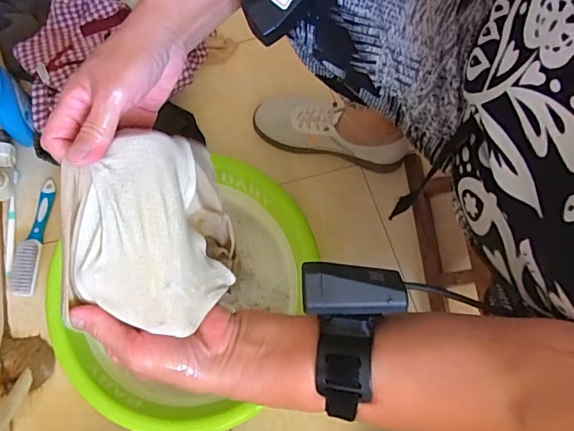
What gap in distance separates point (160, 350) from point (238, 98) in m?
0.548

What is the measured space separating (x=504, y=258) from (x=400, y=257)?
377mm

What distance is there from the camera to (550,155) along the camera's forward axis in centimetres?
27.8

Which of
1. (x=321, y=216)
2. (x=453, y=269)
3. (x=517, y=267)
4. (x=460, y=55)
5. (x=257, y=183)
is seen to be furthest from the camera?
(x=321, y=216)

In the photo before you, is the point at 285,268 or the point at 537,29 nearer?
the point at 537,29

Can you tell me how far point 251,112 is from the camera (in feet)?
2.542

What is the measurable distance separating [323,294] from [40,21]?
784 mm

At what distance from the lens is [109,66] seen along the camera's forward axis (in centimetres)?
28.6

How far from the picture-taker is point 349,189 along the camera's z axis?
0.758 meters

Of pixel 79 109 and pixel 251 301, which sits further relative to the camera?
pixel 251 301

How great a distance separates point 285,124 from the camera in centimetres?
71.7

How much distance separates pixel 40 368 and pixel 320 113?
0.559 m

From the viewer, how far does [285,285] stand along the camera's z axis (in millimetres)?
646

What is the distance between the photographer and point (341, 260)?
75.7cm

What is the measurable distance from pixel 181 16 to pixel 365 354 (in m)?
0.267

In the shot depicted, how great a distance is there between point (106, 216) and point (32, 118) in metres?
0.495

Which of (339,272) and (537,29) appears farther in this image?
(339,272)

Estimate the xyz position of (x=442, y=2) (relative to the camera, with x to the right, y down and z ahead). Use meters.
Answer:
(0.132, -0.184, 0.393)

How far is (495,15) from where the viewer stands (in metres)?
0.303

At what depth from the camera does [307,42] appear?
17.04 inches

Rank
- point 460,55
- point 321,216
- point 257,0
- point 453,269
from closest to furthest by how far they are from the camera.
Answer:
point 257,0 < point 460,55 < point 453,269 < point 321,216

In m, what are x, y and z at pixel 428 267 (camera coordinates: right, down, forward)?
(0.201, 0.074, 0.691)

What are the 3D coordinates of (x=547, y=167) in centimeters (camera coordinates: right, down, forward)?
(15.0, -2.9, 28.3)
